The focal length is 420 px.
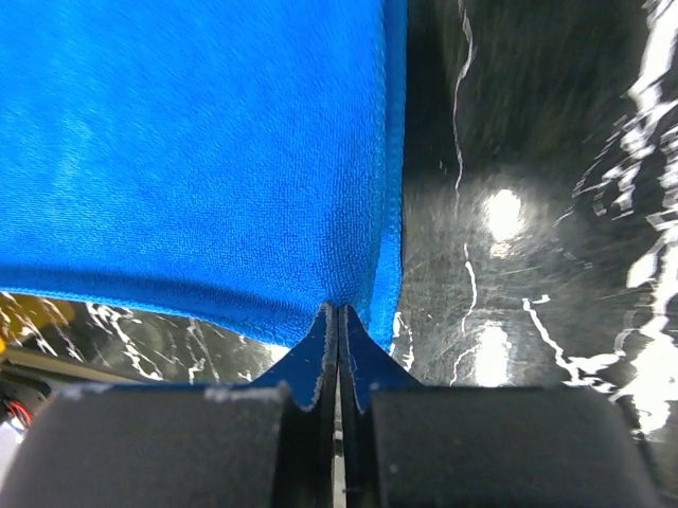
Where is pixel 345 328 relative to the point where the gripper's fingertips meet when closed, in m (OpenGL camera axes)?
(0.003, 0.000, 0.032)

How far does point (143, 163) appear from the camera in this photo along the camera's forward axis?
0.176 m

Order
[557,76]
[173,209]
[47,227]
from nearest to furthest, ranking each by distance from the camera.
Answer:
[557,76], [173,209], [47,227]

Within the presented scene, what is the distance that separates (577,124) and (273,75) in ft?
0.367

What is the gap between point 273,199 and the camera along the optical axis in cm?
15.8

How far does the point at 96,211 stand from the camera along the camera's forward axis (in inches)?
7.41

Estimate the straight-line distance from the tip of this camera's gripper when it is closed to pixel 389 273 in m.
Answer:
0.053

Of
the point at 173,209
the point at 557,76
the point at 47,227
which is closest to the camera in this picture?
the point at 557,76

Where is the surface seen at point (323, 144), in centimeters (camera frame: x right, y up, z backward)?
(-0.7, 4.1, -14.9)

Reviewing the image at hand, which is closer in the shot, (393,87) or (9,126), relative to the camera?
(393,87)

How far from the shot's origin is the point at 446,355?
0.226 metres

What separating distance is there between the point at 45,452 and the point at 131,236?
0.560ft

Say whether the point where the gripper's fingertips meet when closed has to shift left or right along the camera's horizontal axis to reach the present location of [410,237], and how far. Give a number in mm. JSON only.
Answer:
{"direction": "right", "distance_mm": 34}

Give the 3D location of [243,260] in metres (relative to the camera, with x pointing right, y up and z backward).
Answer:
(-0.040, -0.001, -0.165)

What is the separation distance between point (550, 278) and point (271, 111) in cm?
13.7

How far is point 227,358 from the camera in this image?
0.297 meters

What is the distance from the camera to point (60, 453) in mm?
31

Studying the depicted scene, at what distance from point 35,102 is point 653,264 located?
279 mm

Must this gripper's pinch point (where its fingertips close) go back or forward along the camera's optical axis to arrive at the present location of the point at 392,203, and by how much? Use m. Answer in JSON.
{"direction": "forward", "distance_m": 0.030}

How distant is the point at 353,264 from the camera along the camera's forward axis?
149 millimetres

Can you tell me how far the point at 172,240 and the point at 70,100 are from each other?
0.263 feet

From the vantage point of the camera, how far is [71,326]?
35.2cm

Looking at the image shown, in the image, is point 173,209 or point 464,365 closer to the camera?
point 173,209

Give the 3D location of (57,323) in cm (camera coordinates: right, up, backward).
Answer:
(-24.8, -5.6, -35.6)

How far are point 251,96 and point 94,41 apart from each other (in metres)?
0.076

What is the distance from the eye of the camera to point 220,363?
303 millimetres

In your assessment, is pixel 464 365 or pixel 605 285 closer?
pixel 605 285
